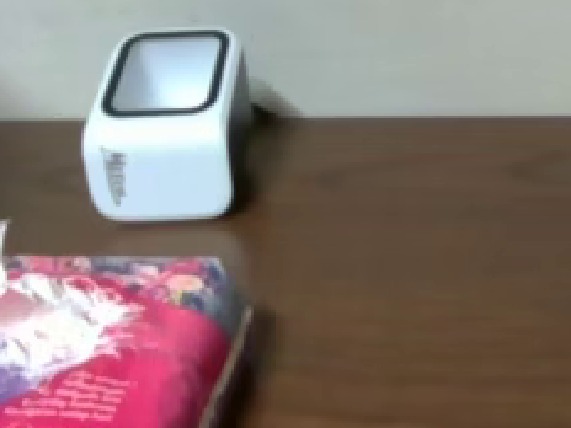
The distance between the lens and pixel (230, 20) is 613 mm.
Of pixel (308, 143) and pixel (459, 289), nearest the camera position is pixel (459, 289).
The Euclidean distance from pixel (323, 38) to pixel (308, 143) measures 81 mm.
